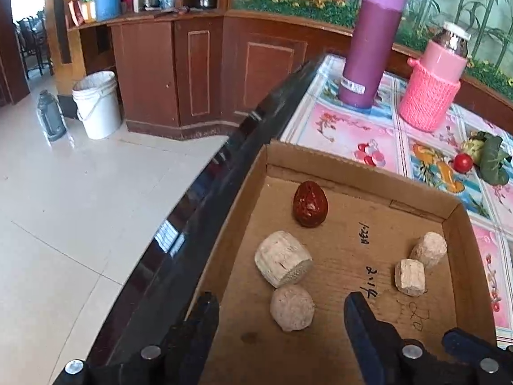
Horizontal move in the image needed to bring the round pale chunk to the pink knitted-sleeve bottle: right.
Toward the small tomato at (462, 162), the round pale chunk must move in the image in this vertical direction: up.
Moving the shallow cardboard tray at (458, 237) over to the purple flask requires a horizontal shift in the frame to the left.
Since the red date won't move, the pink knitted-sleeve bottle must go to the left in the image to meet it.
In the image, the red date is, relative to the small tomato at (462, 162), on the left.
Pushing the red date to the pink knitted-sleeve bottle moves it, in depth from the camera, farther
